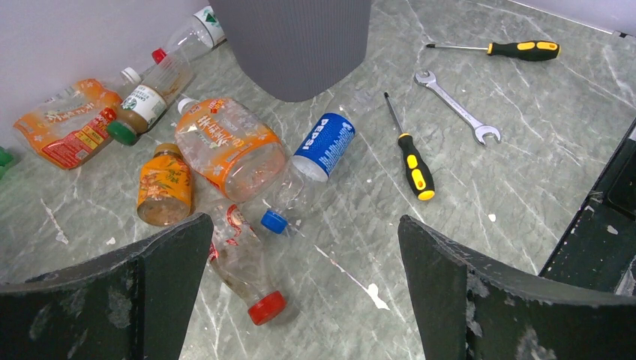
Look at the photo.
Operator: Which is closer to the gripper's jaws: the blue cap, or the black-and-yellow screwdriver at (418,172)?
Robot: blue cap
